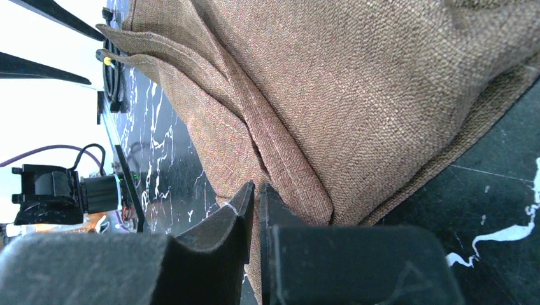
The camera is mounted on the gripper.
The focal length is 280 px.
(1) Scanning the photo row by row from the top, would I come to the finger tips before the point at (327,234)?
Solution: Yes.
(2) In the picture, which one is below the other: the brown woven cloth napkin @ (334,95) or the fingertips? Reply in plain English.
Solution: The fingertips appear below the brown woven cloth napkin @ (334,95) in the picture.
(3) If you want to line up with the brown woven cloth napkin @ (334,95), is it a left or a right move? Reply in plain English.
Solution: Right, judging by the image.
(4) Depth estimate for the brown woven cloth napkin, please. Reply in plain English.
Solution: About 11.4 centimeters from the camera.
